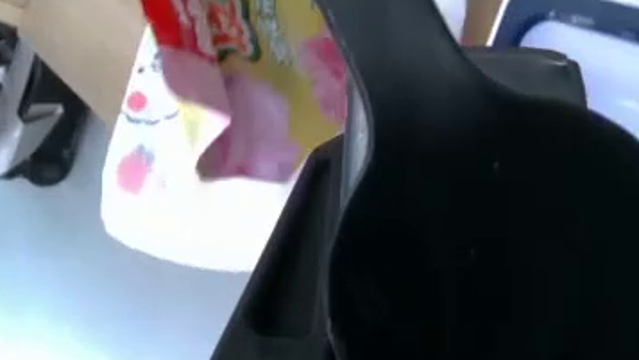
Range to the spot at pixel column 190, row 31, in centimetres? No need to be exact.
19 centimetres
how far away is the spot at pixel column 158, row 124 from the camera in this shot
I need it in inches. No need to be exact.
15 inches
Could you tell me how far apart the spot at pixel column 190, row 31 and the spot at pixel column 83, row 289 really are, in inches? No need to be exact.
70 inches
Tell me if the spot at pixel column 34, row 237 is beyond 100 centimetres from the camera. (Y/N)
Y
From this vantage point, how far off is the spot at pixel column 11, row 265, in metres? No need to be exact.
2.09 metres
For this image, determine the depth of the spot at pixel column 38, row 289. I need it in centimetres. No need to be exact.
195 centimetres
